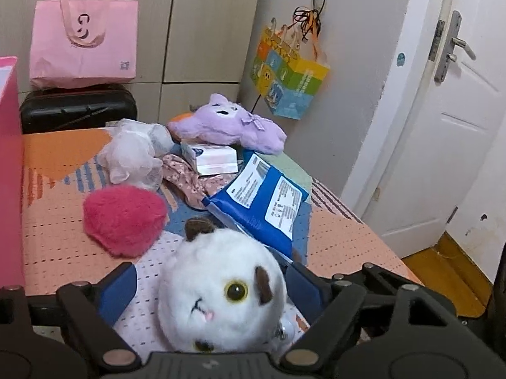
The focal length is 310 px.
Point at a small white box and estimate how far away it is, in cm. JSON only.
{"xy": [208, 158], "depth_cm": 29.3}
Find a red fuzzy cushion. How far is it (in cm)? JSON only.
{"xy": [124, 218], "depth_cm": 21.3}
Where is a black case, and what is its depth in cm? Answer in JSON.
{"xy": [53, 110], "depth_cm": 75.3}
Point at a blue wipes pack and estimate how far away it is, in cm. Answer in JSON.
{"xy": [261, 203], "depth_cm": 25.7}
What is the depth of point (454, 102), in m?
0.725
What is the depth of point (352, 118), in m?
0.758
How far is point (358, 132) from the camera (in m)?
0.749
